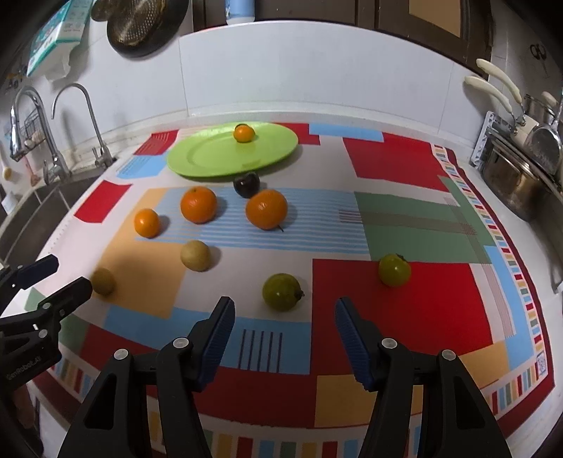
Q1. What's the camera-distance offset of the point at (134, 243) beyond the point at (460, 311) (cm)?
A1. Approximately 5.4 centimetres.

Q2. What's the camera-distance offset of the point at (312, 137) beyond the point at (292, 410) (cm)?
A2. Approximately 26.9 centimetres.

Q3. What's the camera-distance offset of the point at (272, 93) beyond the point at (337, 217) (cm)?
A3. Approximately 14.0 centimetres.

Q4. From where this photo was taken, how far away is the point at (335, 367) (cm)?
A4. That's 12.8 centimetres.

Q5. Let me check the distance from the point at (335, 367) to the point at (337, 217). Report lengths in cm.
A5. Best guess: 15.2 centimetres.

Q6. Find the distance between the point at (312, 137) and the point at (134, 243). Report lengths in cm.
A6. They're about 34.7 centimetres apart.

